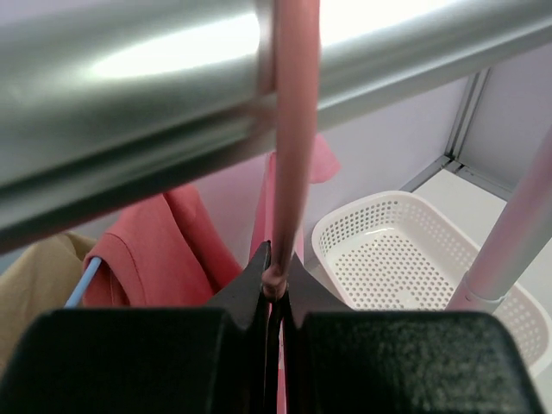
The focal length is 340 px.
**Question:** what is distance of the surface at (40, 189) to the camera
A rough figure will do.
**Answer:** It's about 6 centimeters away.

**Question:** I need the depth offset of the surface at (303, 286) relative to the surface at (400, 36), please. A rough figure will do.
**Answer:** It's 2 centimeters farther away.

**Question:** The surface at (229, 12) from the surface at (73, 128), distance? A rough figure will do.
**Answer:** Somewhere around 4 centimeters.

